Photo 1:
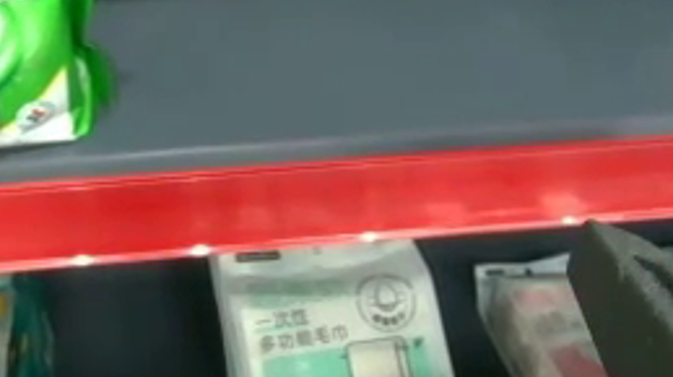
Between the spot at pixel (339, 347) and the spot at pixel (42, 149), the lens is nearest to the spot at pixel (42, 149).
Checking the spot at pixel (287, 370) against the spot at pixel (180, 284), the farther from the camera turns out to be the spot at pixel (180, 284).
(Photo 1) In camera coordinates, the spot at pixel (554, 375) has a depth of 0.773 m.
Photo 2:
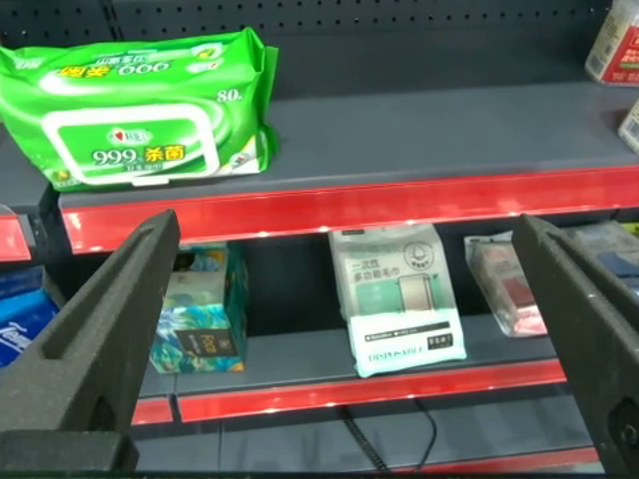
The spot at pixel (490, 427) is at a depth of 1.007 m.
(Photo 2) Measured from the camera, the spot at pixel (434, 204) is 0.383 m away.
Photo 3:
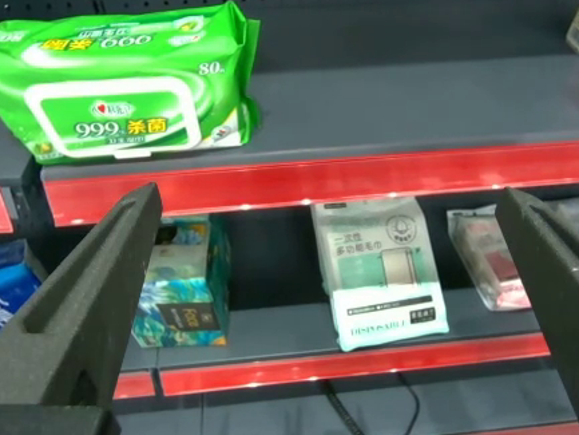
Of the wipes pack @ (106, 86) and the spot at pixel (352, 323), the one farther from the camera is the spot at pixel (352, 323).
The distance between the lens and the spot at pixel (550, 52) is 0.482 m.
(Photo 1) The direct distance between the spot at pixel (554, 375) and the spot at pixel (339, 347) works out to 0.207 m.
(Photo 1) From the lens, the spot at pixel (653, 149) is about 0.417 m away.
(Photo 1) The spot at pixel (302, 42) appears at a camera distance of 0.443 m.
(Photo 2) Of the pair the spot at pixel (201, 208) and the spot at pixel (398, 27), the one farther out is the spot at pixel (398, 27).
